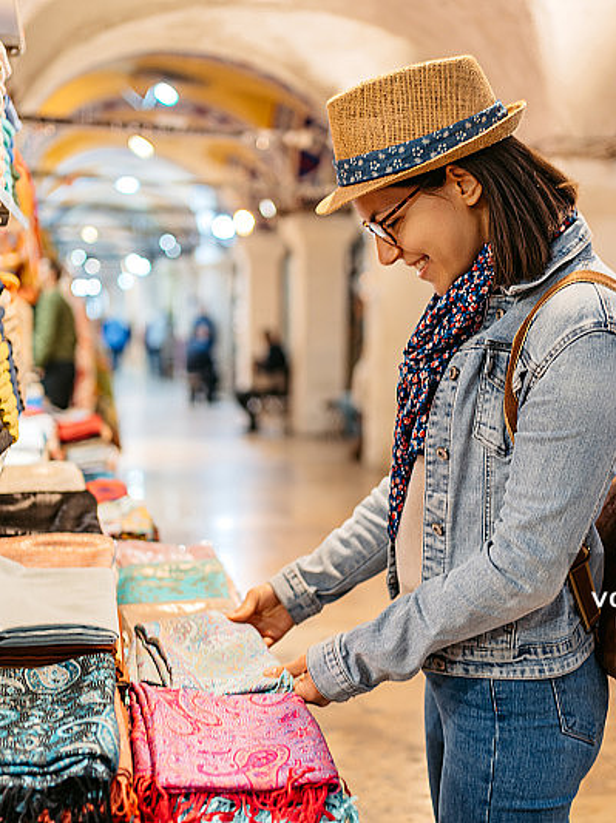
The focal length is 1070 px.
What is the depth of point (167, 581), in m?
3.08
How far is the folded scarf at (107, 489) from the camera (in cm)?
460.4
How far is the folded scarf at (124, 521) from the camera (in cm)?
406.1
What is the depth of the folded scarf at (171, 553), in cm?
349.2
